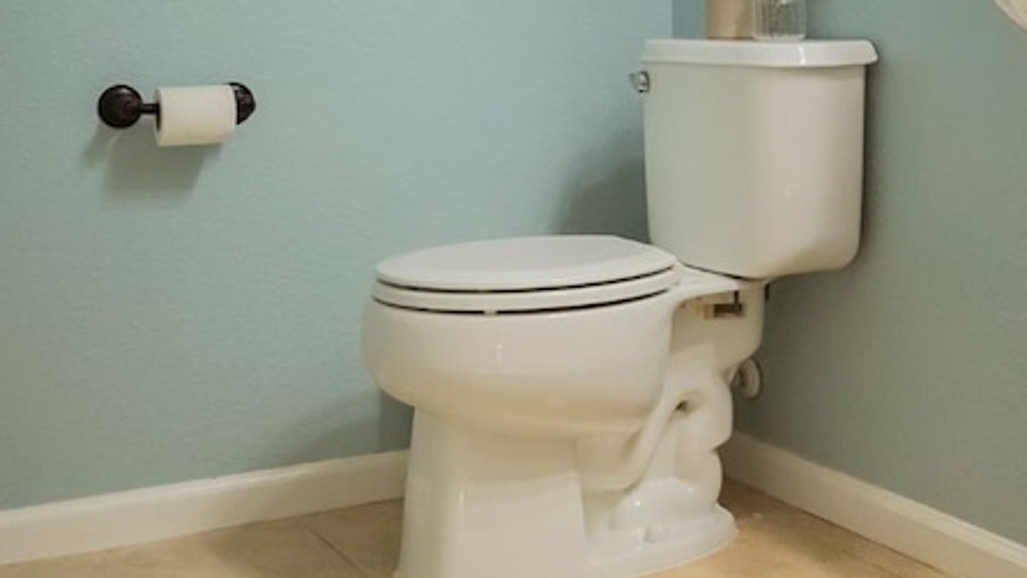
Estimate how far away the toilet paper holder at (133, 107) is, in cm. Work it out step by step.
Edge pixels: (96, 107), (256, 104)
Actual size ~ 24.1 cm
Size in pixels = sqrt((256 - 96)**2 + (107 - 104)**2) = 160 px
Focal length ~ 1640 px
Distance from the camera = focal length * actual size / size in pixels = 1640 * 24.1 / 160 = 247.0 cm
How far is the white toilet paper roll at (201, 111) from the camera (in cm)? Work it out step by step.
Edge pixels: (157, 115), (237, 115)
Actual size ~ 12.0 cm
Size in pixels = 237 - 157 = 80 px
Distance from the camera = focal length * actual size / size in pixels = 1640 * 12.0 / 80 = 246.0 cm
